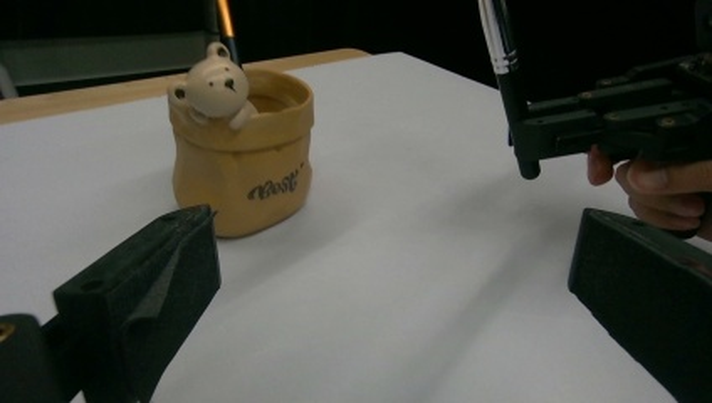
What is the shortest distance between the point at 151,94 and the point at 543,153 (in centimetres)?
39.3

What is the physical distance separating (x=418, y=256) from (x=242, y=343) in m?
0.115

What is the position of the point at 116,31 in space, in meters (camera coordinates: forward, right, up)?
(1.371, -0.909, 0.649)

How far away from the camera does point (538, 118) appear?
0.201 metres

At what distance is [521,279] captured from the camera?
0.227 meters

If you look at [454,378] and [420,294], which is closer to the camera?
[454,378]

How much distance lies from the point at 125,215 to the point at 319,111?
0.214 meters

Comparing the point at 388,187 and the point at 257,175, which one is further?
the point at 388,187

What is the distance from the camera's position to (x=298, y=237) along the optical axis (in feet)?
0.750

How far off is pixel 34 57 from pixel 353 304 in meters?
1.626

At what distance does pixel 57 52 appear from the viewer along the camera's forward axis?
1.285m

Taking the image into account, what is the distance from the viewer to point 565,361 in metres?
0.184

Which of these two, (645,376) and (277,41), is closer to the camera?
(645,376)

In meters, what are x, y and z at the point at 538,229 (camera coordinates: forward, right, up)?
(0.270, 0.135, -0.020)

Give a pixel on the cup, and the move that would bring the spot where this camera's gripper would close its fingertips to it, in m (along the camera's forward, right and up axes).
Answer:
[239,165], offset (0.076, -0.071, 0.027)

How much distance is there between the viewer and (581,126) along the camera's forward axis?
0.194 meters

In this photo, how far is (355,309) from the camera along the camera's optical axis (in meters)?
0.191

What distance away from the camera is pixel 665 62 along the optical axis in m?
0.215

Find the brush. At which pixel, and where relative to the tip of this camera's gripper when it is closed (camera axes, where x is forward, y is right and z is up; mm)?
[501,51], offset (68, 63, 83)
